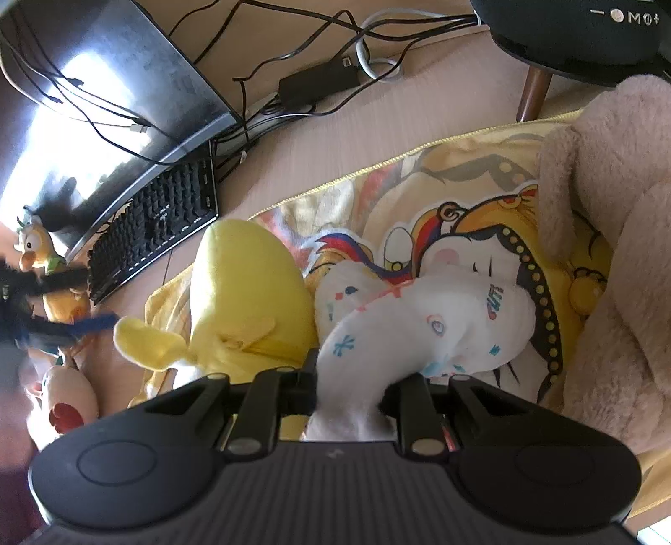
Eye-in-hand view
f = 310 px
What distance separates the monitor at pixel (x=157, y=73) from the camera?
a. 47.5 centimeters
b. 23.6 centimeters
b
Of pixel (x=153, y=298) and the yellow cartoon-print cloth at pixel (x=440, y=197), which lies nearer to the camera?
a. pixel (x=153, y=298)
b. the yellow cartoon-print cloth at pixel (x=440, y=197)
b
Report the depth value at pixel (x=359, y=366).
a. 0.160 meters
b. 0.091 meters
b
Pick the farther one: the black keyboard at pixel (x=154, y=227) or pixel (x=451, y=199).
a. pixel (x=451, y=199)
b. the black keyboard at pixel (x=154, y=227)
b
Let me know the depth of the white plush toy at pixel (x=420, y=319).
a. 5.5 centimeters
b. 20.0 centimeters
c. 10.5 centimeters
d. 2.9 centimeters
c
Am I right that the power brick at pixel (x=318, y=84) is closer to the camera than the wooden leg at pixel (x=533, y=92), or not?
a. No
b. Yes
a
